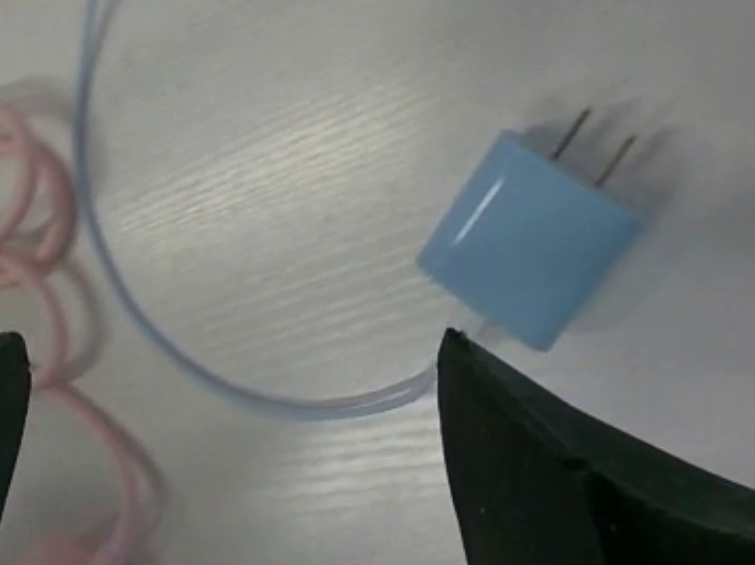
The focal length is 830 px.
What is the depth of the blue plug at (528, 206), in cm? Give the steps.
Actual size: about 4.1 cm
Edge pixels: (474, 169), (614, 264)
Size in the image = sqrt((614 - 474)^2 + (264 - 169)^2) = 169 px
Distance from the camera = focal length * actual size / size in the image = 830 * 4.1 / 169 = 20.1 cm
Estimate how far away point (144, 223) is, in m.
0.294
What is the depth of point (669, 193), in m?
0.216
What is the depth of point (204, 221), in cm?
28.3
